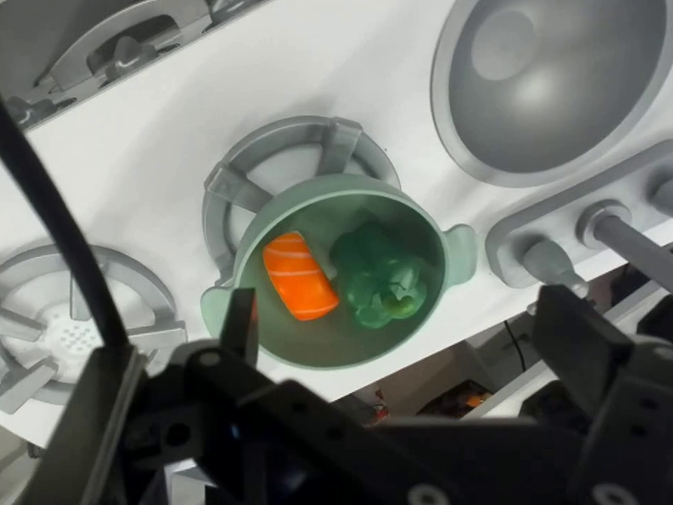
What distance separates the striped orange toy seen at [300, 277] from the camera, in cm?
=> 28.5
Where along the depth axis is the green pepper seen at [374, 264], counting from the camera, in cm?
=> 28.2
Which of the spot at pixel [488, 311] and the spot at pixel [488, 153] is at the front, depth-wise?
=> spot at pixel [488, 153]
